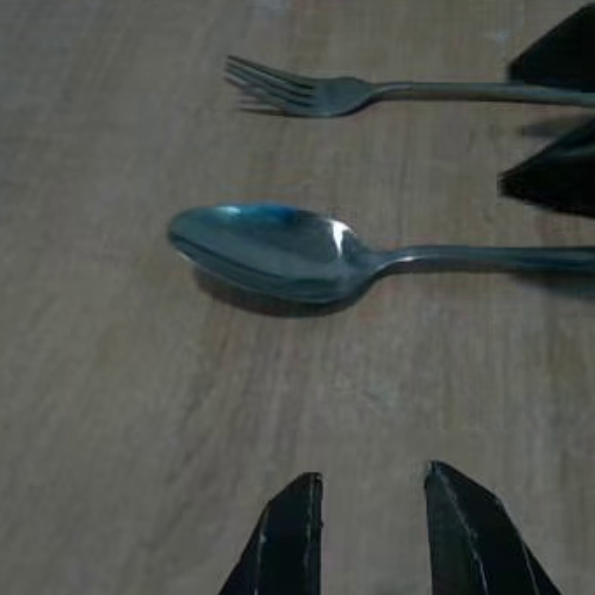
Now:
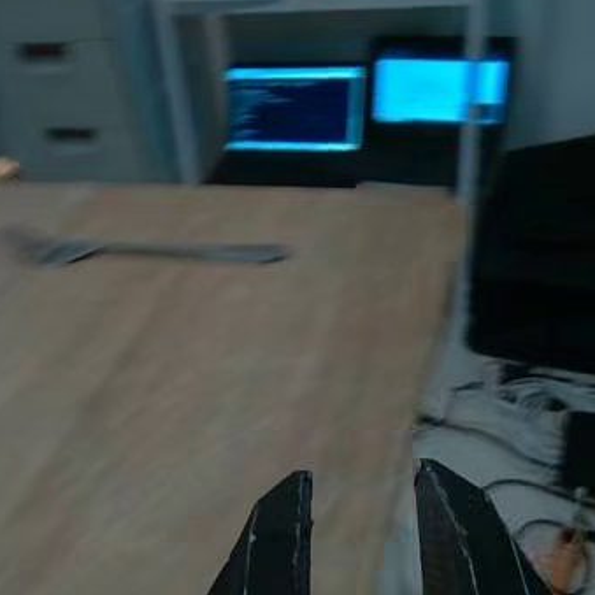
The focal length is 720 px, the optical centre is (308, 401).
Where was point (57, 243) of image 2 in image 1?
[297, 72]
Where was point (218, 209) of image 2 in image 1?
[509, 13]
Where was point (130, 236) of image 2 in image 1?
[404, 57]
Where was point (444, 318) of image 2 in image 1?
out of view
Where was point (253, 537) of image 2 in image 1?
on the gripper
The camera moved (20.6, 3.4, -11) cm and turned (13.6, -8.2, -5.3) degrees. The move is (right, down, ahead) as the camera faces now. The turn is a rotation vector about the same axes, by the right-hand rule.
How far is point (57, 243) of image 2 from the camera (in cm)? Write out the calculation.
In image 1: (297, 72)
Lens distortion: small
With the camera's turn undone = (297, 72) rotated by (-13.6, 8.2, 5.3) degrees = (419, 264)
Parallax in x = 419 − 57 = 362 px
Pixels from centre = 419 − 308 = 111 px
Depth = (focal length × move right − pixels from centre × move ahead) ÷ parallax = (720 × 20.6 − 111 × (-11)) ÷ 362 = (14832 − (-1221)) ÷ 362 = 16053 ÷ 362 = 44.3 cm
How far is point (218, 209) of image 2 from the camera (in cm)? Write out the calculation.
In image 1: (509, 13)
Lens distortion: small
With the camera's turn undone = (509, 13) rotated by (-13.6, 8.2, 5.3) degrees = (628, 221)
Parallax in x = 628 − 218 = 410 px
Pixels from centre = 628 − 308 = 320 px
Depth = (focal length × move right − pixels from centre × move ahead) ÷ parallax = (720 × 20.6 − 320 × (-11)) ÷ 410 = (14832 − (-3520)) ÷ 410 = 18352 ÷ 410 = 44.8 cm
